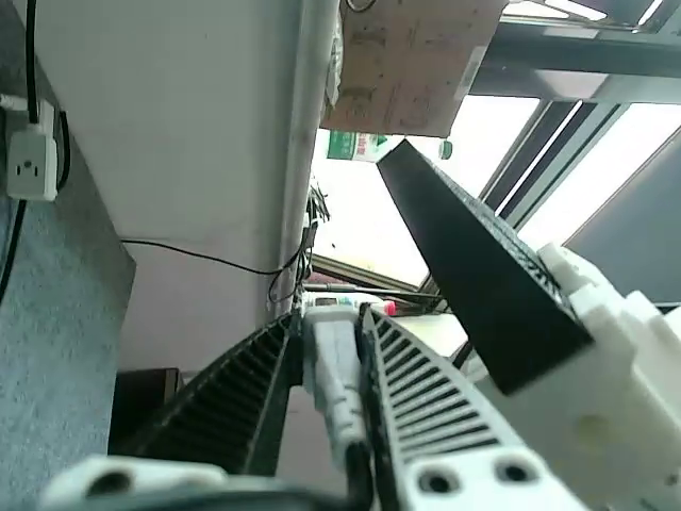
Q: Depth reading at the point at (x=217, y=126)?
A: 0.535 m
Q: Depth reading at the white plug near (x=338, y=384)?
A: 0.106 m
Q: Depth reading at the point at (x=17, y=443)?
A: 0.391 m
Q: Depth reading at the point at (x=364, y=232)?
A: 1.109 m
